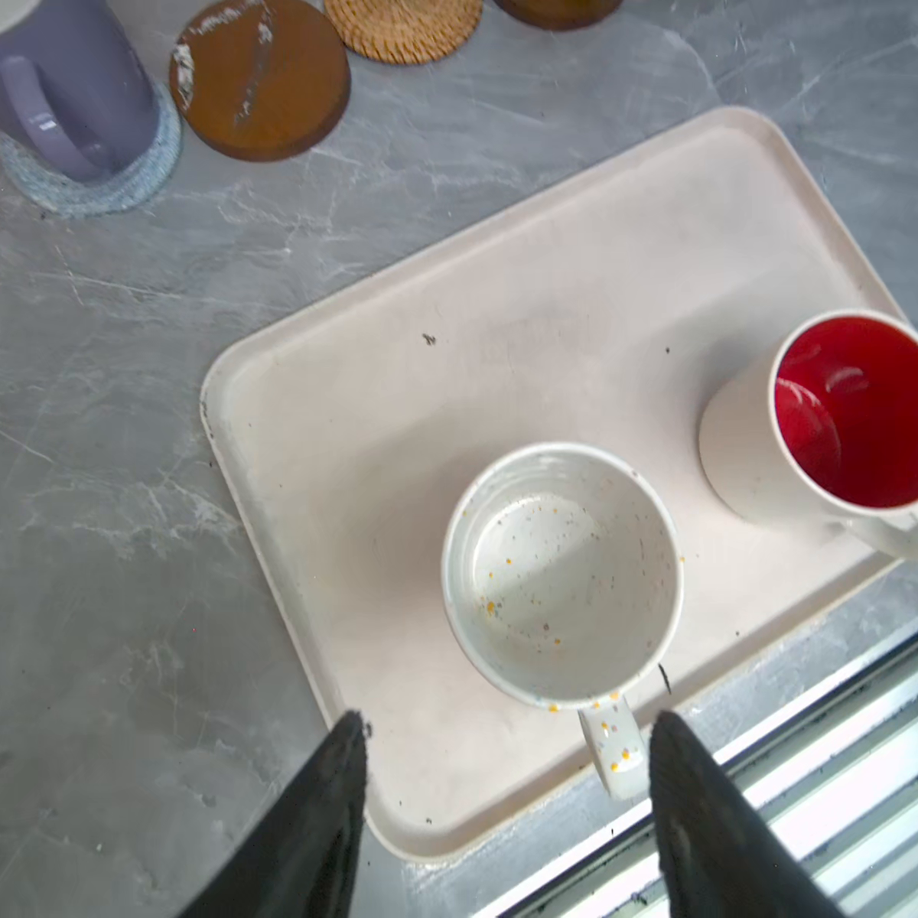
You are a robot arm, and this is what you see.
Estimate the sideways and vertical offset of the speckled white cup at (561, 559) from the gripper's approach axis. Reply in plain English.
You'd move 2.6 cm right and 8.5 cm down.
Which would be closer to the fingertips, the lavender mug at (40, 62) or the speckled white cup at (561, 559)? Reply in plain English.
I'd say the speckled white cup.
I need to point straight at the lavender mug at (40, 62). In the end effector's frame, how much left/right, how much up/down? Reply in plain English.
It's 22.1 cm left and 13.1 cm up in the gripper's frame.
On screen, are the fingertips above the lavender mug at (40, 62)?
No.
